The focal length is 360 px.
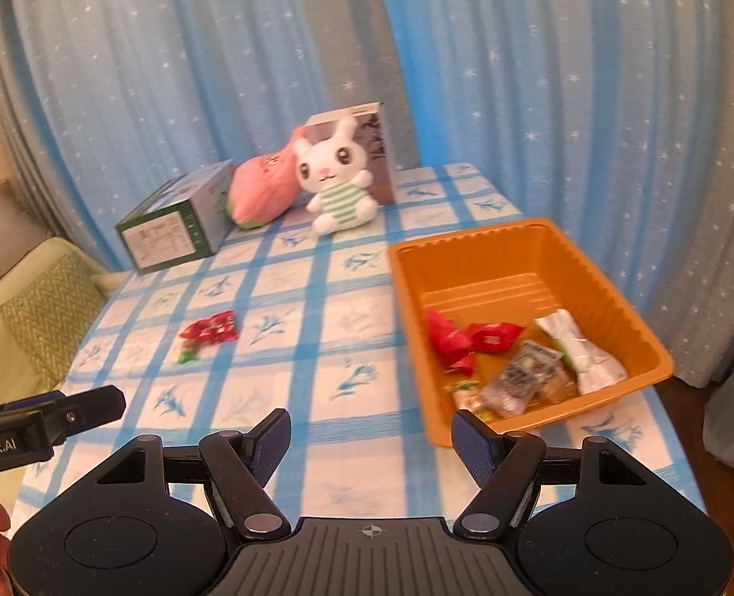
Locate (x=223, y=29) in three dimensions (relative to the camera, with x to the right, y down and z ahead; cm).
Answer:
(-35.6, -68.2, 69.8)

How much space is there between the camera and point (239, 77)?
0.79 metres

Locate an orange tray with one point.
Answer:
[476, 255]

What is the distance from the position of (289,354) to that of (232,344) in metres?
0.09

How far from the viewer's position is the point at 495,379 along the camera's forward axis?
0.32 meters

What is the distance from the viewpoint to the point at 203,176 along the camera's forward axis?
75.1cm

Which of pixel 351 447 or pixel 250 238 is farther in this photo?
pixel 250 238

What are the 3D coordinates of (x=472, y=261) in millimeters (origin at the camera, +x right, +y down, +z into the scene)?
(134, -48, 457)

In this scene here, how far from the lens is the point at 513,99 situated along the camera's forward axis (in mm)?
700

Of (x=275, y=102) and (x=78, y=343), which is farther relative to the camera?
(x=78, y=343)

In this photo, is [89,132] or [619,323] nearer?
[619,323]

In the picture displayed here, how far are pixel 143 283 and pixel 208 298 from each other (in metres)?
0.24

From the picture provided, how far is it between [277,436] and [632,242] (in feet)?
3.54

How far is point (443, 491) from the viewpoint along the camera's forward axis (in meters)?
0.27

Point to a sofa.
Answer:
(36, 293)

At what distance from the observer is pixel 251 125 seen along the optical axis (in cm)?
88.7

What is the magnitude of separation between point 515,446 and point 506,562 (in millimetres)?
43

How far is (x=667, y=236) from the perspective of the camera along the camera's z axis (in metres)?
0.78

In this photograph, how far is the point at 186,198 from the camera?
2.061 feet
